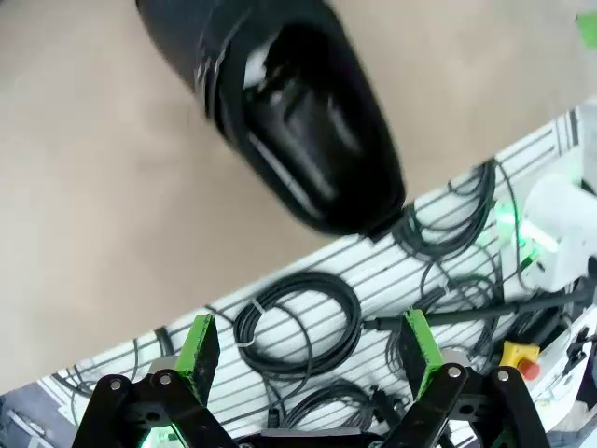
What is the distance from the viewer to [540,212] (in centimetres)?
42.8

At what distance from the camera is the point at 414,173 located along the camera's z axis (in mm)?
258

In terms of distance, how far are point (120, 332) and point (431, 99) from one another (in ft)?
1.069

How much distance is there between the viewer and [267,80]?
12.8cm

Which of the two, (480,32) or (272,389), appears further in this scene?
(272,389)

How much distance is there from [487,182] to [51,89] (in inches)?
20.35

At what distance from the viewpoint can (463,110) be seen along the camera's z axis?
0.246 metres

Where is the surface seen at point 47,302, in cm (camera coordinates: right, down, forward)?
(-22.5, 6.7, 23.6)

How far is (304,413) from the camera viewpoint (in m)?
0.481

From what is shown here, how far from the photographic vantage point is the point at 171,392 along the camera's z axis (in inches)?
3.48

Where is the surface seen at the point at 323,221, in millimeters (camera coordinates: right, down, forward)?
(11, -3, 155)

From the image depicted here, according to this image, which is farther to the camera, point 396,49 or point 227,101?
point 396,49

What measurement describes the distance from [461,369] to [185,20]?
19.1cm

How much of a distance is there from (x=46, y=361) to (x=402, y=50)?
43.3 cm

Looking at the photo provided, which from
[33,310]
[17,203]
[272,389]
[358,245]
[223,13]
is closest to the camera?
[223,13]

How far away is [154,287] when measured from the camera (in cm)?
25.1

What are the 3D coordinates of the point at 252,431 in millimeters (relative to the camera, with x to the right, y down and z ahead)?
(-82, 360, 516)

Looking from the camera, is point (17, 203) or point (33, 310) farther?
point (33, 310)

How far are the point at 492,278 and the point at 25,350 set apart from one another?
26.45 inches

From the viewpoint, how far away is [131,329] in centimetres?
26.0

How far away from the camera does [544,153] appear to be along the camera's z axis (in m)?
0.446

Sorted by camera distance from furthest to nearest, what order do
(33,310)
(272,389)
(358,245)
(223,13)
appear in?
1. (272,389)
2. (358,245)
3. (33,310)
4. (223,13)

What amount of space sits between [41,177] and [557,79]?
1.579ft
